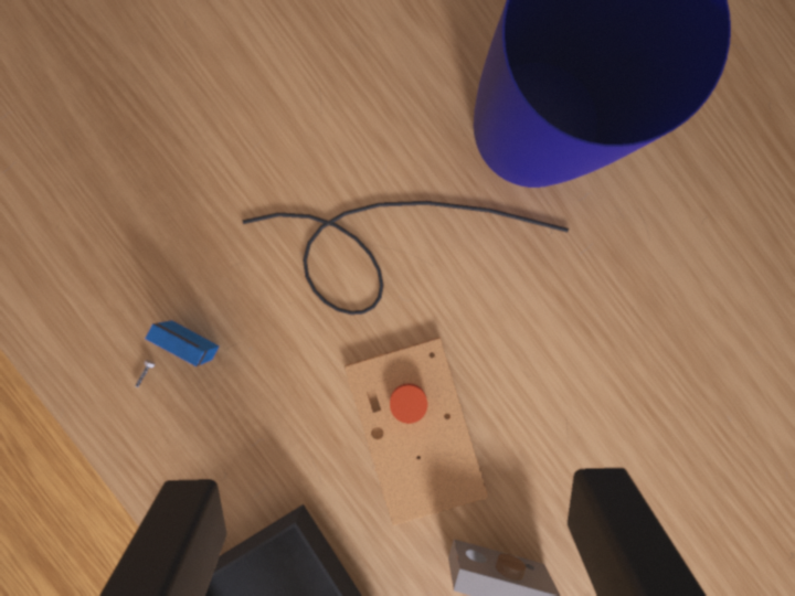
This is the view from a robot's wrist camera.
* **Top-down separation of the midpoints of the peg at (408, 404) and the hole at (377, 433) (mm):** 42
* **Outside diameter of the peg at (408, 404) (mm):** 36
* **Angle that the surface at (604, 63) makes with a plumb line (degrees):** 5
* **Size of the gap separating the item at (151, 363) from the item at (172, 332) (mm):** 29
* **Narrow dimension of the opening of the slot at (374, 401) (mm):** 8
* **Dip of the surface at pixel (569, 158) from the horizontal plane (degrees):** 89
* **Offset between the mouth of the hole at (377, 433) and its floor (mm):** 5
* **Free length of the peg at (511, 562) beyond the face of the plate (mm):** 9
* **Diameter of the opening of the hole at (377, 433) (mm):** 12
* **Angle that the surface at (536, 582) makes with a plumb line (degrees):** 0
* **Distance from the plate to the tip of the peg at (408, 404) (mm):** 12
